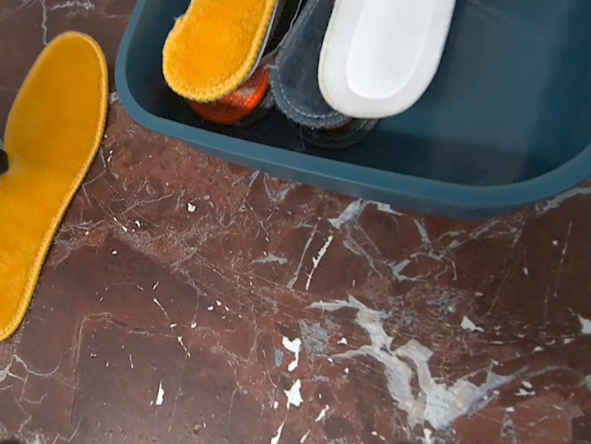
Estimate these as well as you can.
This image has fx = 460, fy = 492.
(1) How far away from the viewer does the surface at [139, 308] sit?
Solution: 29.2 cm
(2) The surface at [51, 369] to the surface at [115, 309], how far?
Solution: 6.1 cm
(3) 16 cm: is the surface at [115, 309] farther than that from the camera?
Solution: yes
(4) Could you tell me how far apart the surface at [232, 254] and the surface at [248, 303] really are?
Solution: 3.1 cm
(5) So how far away from us is the surface at [232, 254] in this picture?
Solution: 28.8 cm
